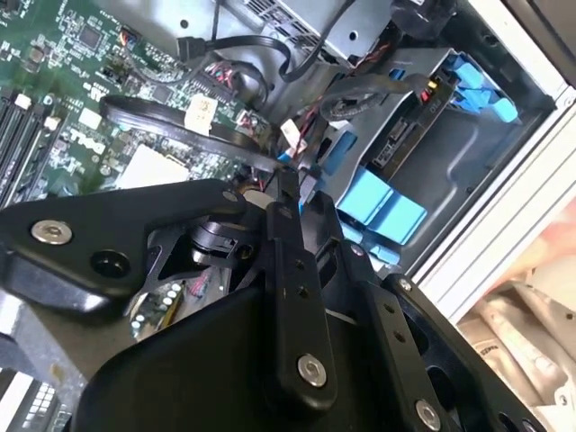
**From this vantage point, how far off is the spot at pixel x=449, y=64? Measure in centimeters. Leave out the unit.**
18.2

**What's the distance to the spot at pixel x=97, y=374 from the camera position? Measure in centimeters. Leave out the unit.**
5.5

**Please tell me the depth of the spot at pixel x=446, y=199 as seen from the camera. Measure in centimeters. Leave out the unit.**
22.8

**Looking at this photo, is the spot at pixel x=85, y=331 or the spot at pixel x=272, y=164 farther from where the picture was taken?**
spot at pixel x=272, y=164

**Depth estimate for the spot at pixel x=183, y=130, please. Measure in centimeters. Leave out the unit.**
15.9

